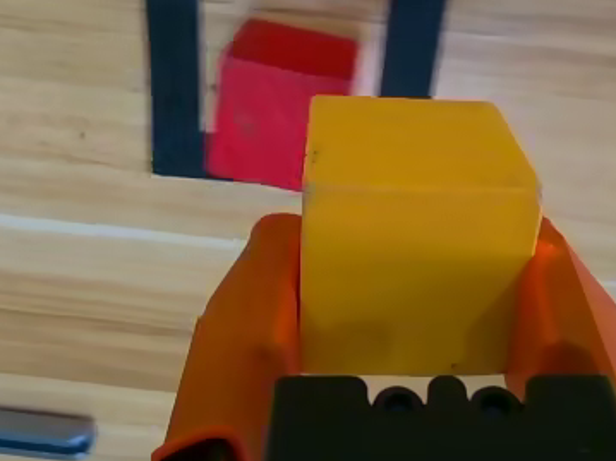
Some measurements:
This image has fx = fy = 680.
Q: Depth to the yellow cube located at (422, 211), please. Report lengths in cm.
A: About 11.5 cm
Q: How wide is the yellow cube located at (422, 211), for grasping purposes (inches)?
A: About 1.6 in
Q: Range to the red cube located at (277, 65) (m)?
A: About 0.196 m
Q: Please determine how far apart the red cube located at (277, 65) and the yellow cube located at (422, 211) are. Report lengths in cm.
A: About 9.7 cm
